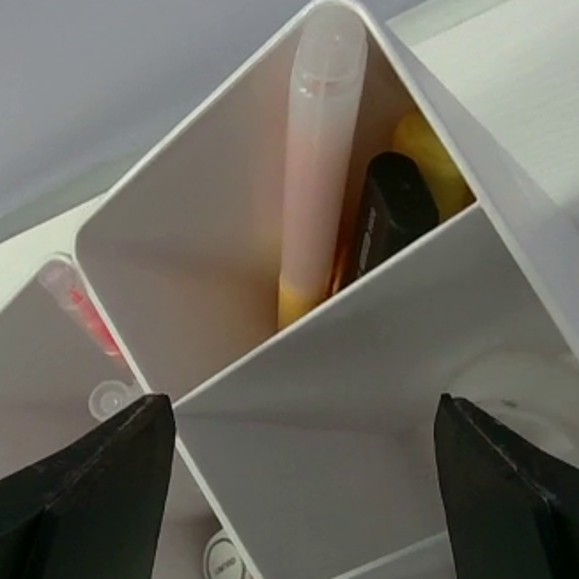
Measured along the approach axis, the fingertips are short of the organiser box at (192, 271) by 0.06 m.
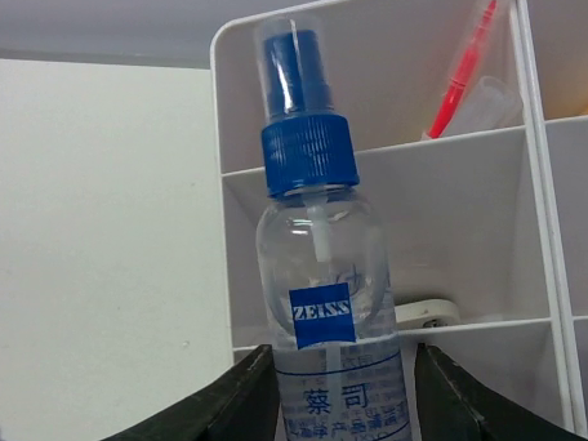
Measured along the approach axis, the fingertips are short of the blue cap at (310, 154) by 0.02 m.
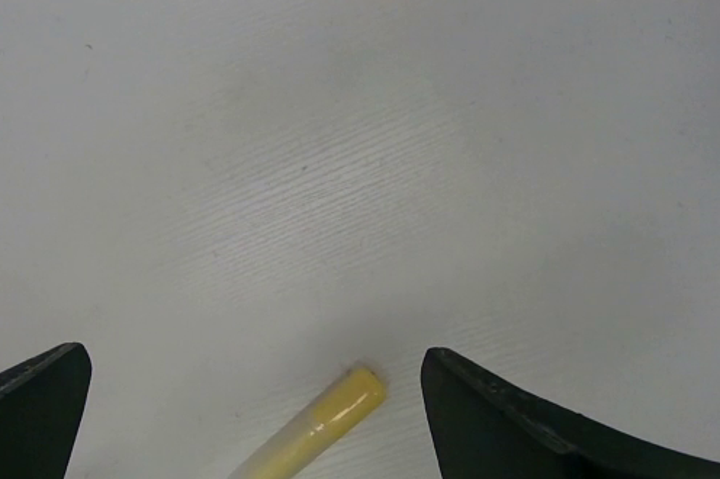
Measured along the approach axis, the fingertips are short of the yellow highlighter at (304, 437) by 0.06 m.
